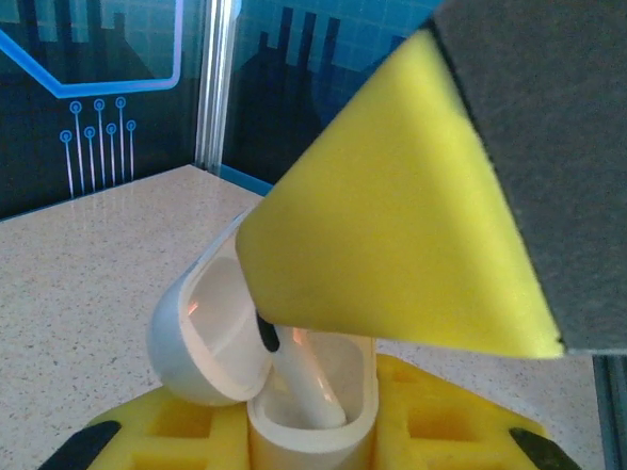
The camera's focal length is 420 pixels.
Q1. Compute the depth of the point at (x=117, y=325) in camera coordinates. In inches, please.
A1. around 16.1 in

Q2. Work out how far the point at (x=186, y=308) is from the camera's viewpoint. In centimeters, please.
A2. around 5.9 cm

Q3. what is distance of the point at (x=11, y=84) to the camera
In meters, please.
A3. around 0.490 m

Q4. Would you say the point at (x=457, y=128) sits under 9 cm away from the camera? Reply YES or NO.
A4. YES

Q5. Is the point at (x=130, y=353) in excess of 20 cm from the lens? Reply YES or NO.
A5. YES

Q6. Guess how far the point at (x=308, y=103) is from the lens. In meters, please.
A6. around 0.704 m

